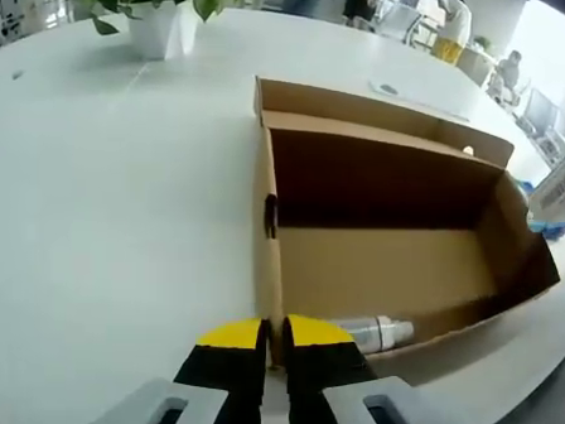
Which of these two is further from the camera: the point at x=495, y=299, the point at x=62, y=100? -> The point at x=62, y=100.
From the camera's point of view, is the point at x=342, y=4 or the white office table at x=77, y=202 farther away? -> The point at x=342, y=4.
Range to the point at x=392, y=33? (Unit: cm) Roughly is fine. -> 204 cm.
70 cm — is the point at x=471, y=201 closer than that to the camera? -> Yes.
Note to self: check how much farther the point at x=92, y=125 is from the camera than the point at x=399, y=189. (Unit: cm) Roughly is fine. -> 4 cm.
